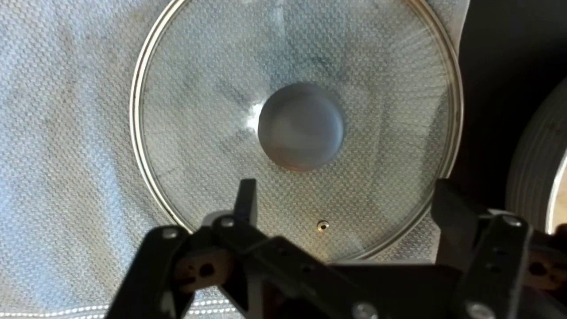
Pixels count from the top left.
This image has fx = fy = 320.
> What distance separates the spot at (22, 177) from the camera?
About 28.1 centimetres.
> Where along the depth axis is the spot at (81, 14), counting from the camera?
Its depth is about 25.7 centimetres.
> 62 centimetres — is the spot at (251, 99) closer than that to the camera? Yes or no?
yes
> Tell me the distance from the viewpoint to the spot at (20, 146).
Around 27.7 centimetres.
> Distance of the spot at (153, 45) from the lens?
25.8 centimetres, roughly.
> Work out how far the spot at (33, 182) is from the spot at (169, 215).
About 12.1 centimetres, straight-line.
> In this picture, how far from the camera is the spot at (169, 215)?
Somewhere near 28.6 centimetres.
